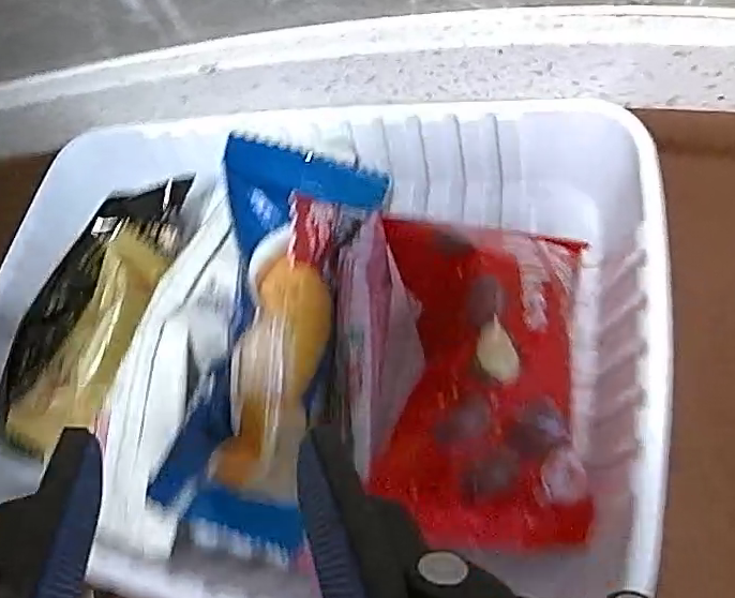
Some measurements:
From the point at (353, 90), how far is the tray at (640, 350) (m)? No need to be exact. That's roughly 0.15 m.
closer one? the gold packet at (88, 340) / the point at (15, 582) The point at (15, 582) is closer.
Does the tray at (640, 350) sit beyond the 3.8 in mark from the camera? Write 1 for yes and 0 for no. 1
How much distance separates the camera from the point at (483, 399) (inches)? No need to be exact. It's roughly 7 in from the lens.
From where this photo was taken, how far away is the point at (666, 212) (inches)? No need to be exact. Approximately 9 in.
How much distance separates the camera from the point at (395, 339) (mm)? Approximately 207 mm.
